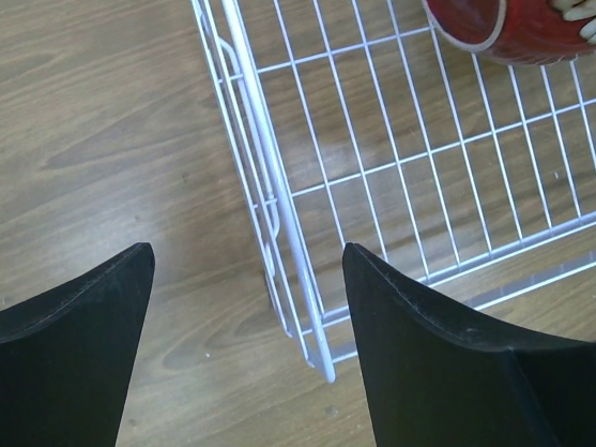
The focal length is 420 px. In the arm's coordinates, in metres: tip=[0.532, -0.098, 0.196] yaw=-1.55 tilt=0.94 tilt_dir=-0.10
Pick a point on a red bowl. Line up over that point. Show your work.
Red bowl: pixel (516, 0)
Spot straight below the gripper: (219, 236)
Gap right in the image: about 0.097 m
Gap up in the image: about 0.091 m
Image right, in the arm's axes = (cos(yaw), sin(yaw)) = (cos(-1.55), sin(-1.55)) = (0.021, -1.000)
Image up, in the arm's axes = (-sin(yaw), cos(yaw)) = (1.000, 0.021)
Move = gap right * image right + gap up * image up = 0.097 * (0.021, -1.000) + 0.091 * (1.000, 0.021) = (0.093, -0.095) m
Target = tip + move = (0.532, -0.098) + (0.093, -0.095) = (0.625, -0.193) m
Distance to move = sqrt(0.093^2 + (-0.095)^2) = 0.133 m
Lined up already (within 0.02 m)? 0.133 >= 0.02, so no
